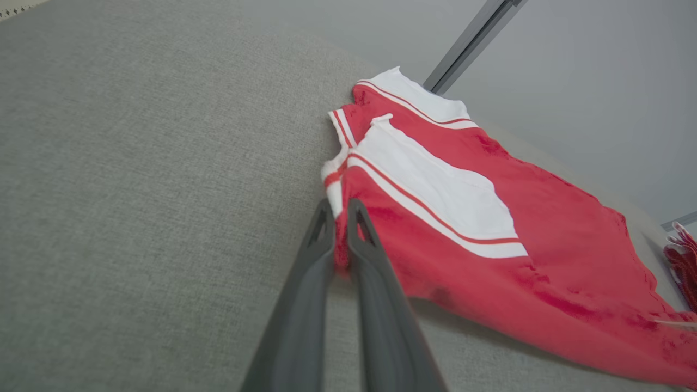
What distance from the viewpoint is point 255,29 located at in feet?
0.933

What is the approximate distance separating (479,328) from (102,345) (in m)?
0.212

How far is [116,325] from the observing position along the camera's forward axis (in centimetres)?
11.2

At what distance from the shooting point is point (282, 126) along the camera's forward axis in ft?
0.694

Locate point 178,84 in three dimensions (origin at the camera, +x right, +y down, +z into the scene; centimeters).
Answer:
(-12.7, -7.7, 19.7)

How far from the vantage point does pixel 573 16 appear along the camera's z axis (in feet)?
1.692

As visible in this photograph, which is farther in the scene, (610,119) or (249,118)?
(610,119)

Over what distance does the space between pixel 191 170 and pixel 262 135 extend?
56 millimetres

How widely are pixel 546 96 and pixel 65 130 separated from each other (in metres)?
0.853

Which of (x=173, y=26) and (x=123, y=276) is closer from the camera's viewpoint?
(x=123, y=276)

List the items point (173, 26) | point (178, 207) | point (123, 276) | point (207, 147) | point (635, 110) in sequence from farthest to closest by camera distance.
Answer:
point (635, 110)
point (173, 26)
point (207, 147)
point (178, 207)
point (123, 276)

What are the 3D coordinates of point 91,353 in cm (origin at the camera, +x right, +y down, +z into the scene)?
(-10.7, 7.0, 10.5)

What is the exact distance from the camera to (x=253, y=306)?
0.137 meters

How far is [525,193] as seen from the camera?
11.72 inches

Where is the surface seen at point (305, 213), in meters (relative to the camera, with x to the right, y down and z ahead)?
(-0.028, 0.017, 0.177)

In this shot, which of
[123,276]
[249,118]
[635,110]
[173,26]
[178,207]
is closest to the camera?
[123,276]

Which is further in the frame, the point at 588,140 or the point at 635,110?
the point at 588,140

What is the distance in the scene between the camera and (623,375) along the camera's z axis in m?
0.214

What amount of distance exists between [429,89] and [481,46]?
0.145 metres

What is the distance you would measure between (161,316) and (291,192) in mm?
96

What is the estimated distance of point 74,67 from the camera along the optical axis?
17.6 cm

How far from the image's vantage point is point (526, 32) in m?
0.556

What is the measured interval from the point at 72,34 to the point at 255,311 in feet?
0.831
